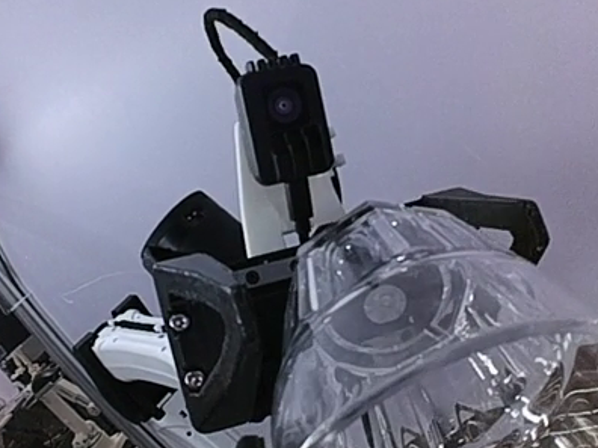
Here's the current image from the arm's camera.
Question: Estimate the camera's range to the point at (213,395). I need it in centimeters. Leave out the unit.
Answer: 16

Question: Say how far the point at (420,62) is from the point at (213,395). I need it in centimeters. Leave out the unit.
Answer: 56

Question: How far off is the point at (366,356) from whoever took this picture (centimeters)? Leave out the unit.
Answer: 9

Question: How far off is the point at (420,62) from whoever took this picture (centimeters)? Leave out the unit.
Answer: 61

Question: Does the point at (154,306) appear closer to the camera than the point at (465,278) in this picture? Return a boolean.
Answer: False

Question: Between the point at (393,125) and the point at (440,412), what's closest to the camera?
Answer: point at (440,412)

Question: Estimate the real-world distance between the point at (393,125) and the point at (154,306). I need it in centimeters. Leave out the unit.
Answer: 41

